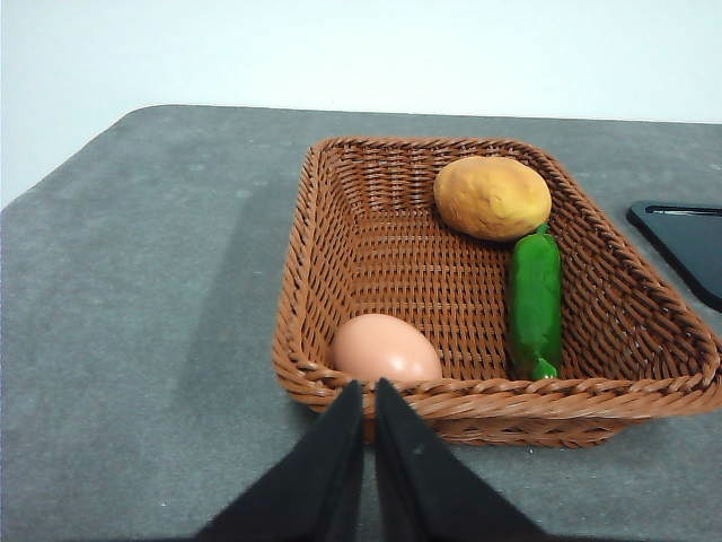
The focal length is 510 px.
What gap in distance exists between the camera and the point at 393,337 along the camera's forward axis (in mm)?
241

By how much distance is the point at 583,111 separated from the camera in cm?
71.3

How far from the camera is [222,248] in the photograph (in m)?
0.399

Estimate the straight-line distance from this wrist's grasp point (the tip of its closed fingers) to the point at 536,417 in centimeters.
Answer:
10.2

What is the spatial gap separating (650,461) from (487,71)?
561 mm

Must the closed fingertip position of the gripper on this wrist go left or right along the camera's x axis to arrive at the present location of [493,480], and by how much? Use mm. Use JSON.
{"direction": "right", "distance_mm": 56}

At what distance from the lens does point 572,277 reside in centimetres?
31.5

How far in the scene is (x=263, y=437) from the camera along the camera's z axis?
25.2cm

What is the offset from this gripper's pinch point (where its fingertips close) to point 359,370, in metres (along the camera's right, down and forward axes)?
(-0.006, 0.016, 0.109)

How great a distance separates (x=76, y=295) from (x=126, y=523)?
7.23 inches

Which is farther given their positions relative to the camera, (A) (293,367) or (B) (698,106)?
(B) (698,106)

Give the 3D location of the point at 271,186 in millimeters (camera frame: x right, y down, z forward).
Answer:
(-95, -82, 497)

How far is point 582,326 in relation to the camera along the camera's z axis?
0.962 ft

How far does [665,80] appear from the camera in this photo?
0.690 meters

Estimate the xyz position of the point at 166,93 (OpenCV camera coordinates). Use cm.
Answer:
(-27.4, -24.0, 69.4)

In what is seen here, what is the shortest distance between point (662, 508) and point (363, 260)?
22.8 centimetres

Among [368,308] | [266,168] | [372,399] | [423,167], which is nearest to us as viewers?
[372,399]

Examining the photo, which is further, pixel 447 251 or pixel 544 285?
pixel 447 251

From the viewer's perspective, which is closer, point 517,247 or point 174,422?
point 174,422

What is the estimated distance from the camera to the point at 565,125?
69.2cm

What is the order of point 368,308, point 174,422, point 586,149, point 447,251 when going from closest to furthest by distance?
point 174,422, point 368,308, point 447,251, point 586,149

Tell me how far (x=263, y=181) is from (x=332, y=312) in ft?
0.859

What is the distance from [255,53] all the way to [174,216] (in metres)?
0.327

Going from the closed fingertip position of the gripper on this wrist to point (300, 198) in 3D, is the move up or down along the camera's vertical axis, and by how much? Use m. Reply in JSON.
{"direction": "up", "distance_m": 0.078}

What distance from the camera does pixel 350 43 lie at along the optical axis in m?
0.662

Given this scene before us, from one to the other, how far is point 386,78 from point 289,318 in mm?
537

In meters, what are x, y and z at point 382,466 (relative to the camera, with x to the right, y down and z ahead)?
(0.003, 0.040, 0.106)
